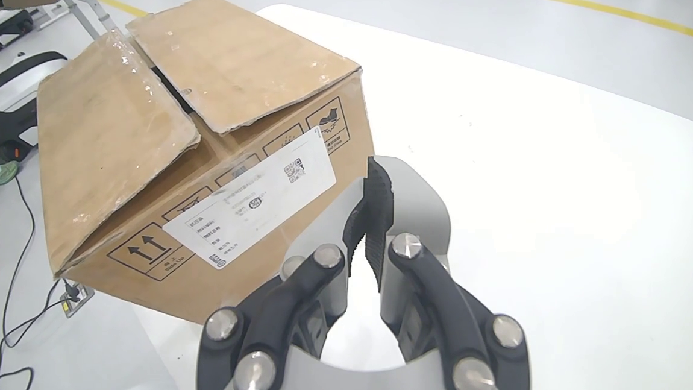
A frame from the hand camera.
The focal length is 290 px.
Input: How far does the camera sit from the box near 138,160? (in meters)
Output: 0.184 meters
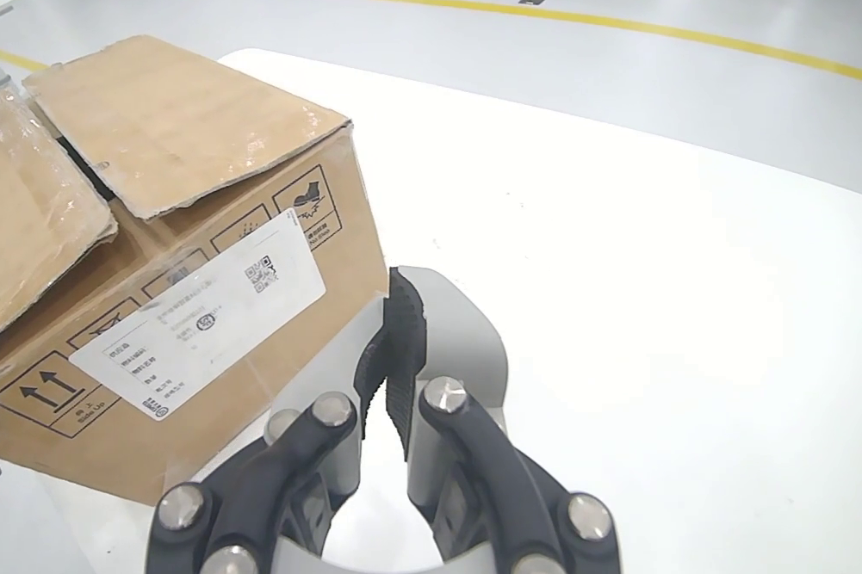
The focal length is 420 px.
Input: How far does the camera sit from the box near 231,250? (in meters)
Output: 0.213 meters
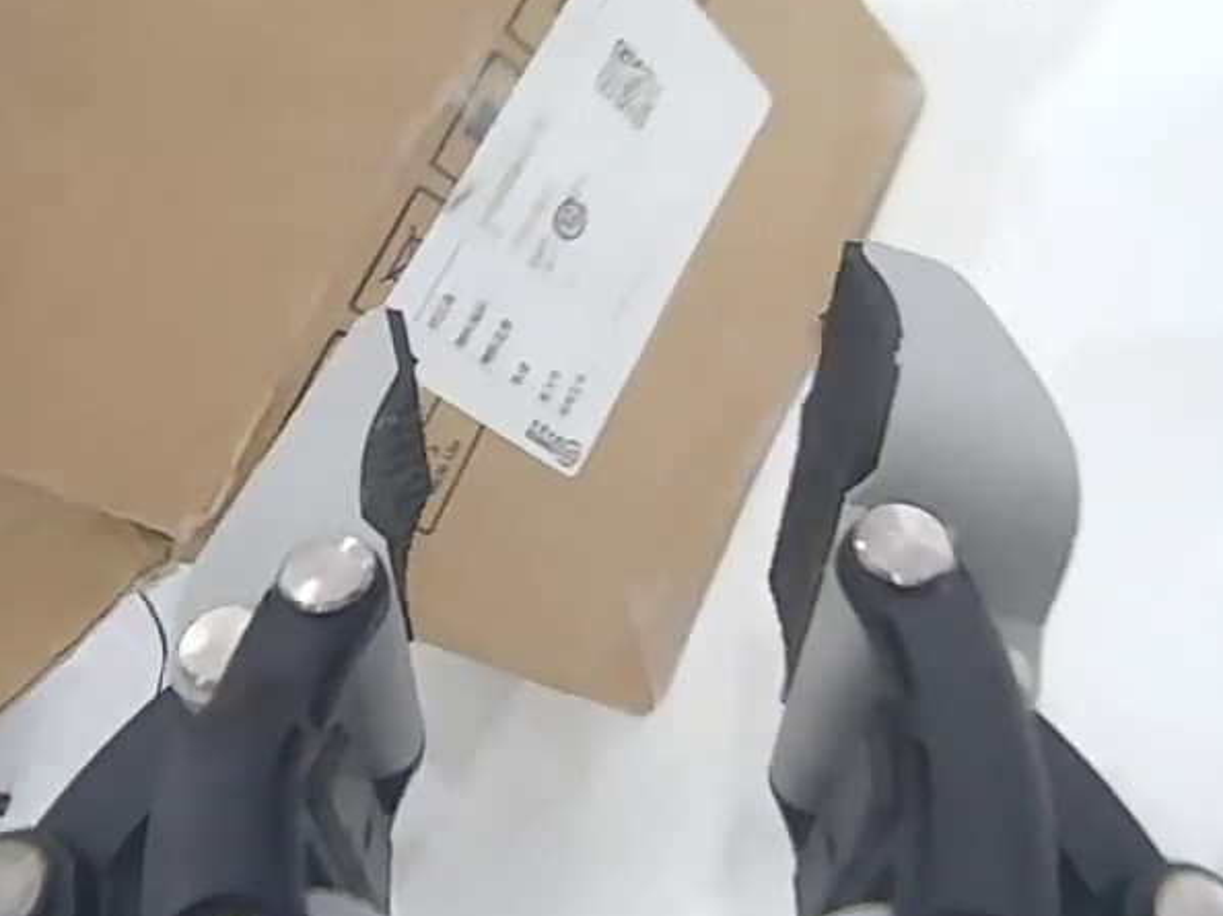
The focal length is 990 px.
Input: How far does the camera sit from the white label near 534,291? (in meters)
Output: 0.251 meters
